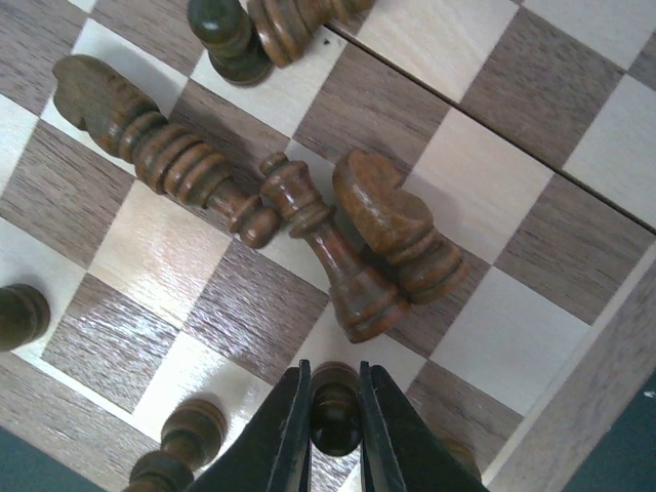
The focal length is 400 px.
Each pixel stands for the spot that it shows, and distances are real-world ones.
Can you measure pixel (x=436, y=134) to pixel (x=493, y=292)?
About 4.3 cm.

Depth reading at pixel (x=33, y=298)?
About 10.8 cm.

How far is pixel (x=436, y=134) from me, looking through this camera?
About 10.1 cm.

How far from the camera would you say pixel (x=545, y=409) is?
About 10.7 cm.

